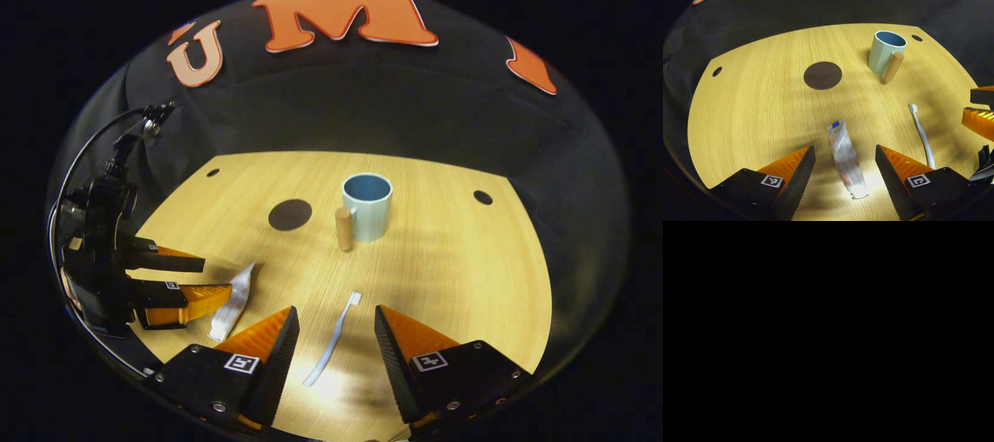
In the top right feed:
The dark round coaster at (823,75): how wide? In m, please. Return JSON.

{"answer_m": 0.089}

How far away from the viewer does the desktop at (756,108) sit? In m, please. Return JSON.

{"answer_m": 0.228}

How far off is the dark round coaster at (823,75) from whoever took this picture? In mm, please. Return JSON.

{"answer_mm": 282}

